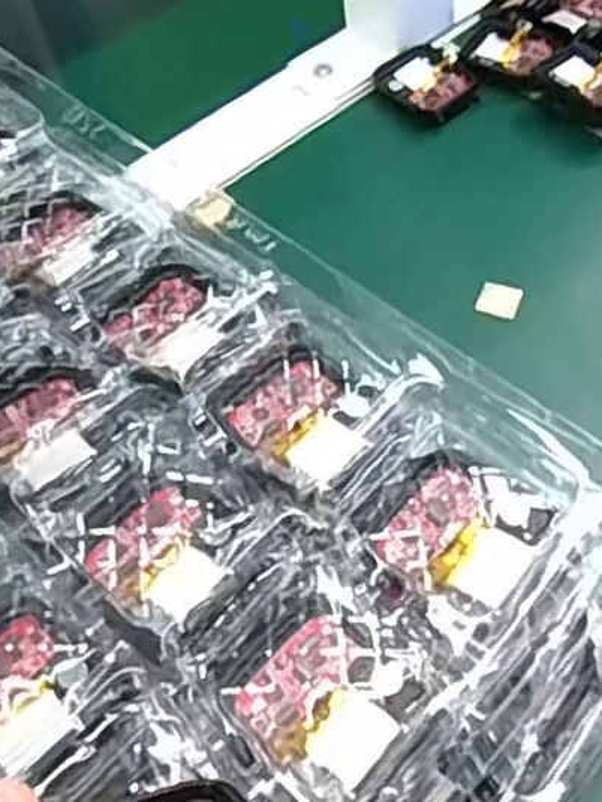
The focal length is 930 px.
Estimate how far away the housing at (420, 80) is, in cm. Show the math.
Edges: (394, 58), (464, 109)
Physical size ≈ 4.1 cm
Apparent size = √((464 − 394)² + (109 − 58)²) = 87 px
Distance from the camera = focal length × physical size ÷ apparent size = 930 × 4.1 ÷ 87 = 43.8 cm
